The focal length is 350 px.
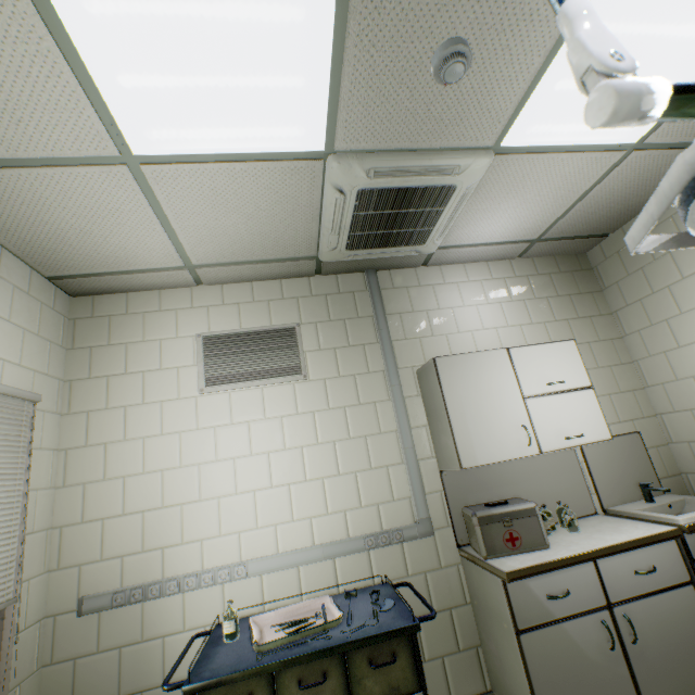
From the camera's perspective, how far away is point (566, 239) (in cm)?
328

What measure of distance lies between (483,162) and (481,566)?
2515 mm

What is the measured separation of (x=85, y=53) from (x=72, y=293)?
1993 millimetres

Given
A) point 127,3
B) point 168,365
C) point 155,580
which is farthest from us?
point 168,365

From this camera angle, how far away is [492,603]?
2.15 meters

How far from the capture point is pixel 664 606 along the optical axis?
207cm

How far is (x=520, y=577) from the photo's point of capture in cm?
197

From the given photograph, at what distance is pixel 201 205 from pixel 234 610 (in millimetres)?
2469

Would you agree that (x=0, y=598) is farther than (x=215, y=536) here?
No

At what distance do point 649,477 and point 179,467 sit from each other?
148 inches

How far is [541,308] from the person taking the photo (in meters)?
3.32

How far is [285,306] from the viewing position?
2.99m

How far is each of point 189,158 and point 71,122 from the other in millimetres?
478

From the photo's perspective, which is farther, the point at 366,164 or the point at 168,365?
the point at 168,365

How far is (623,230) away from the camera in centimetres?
319

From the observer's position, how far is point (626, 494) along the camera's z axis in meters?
2.84

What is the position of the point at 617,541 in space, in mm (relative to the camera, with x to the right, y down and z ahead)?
(1653, 1188, 2129)

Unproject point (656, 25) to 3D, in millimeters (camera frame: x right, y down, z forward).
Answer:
(1372, -1430, 1543)

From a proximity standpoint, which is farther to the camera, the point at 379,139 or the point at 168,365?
the point at 168,365

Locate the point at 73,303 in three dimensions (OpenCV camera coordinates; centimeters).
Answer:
(-219, -35, 277)

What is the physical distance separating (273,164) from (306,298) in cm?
128

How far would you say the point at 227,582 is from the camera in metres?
2.31

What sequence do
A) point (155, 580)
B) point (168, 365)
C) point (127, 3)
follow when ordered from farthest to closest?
point (168, 365)
point (155, 580)
point (127, 3)
